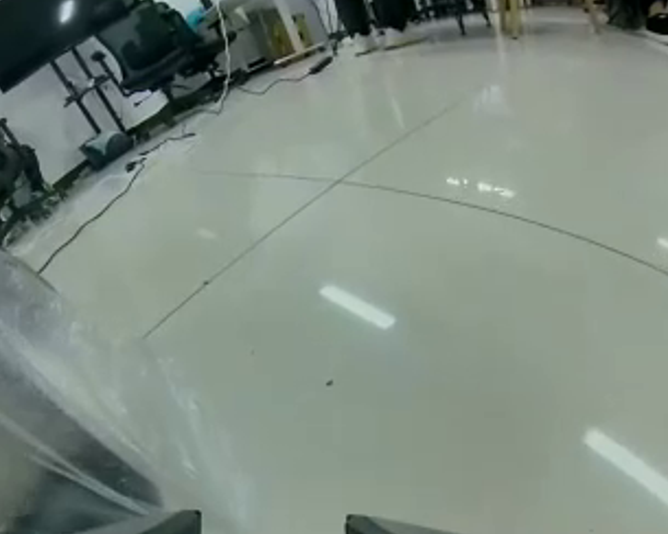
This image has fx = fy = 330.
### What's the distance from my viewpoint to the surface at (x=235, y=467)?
7.0 in.

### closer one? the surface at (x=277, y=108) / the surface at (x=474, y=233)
The surface at (x=474, y=233).

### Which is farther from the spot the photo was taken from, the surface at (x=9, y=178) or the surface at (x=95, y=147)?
The surface at (x=95, y=147).

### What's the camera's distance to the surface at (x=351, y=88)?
40.0 in.

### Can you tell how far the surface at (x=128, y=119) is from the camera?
111.1 in.

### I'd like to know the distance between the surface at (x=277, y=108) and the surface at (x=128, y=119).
101.2 in.

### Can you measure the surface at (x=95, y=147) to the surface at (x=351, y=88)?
93.5 in.

